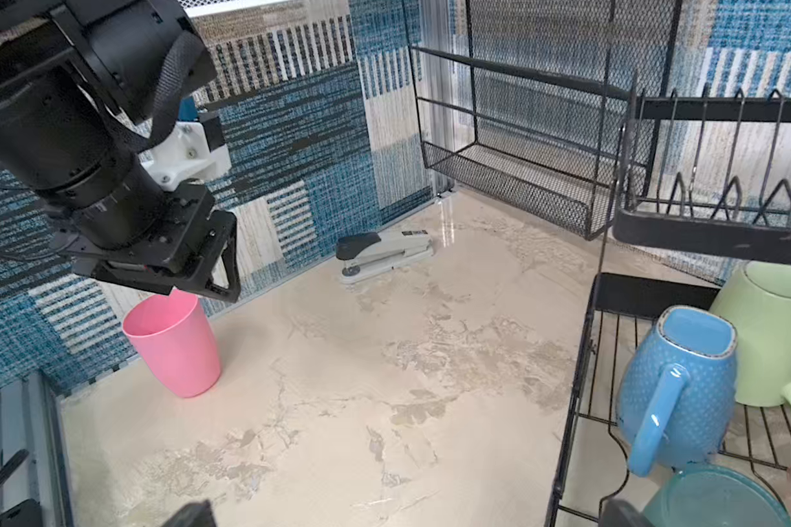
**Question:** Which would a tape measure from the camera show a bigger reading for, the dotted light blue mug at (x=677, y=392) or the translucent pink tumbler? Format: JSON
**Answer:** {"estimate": "the translucent pink tumbler"}

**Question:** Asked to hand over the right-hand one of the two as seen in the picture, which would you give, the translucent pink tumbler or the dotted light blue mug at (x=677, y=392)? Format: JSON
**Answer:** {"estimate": "the dotted light blue mug"}

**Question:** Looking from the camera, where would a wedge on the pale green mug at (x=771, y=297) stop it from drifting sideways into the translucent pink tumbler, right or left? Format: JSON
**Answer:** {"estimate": "left"}

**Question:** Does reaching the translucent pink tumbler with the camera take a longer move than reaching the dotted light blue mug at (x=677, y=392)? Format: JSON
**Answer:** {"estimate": "yes"}

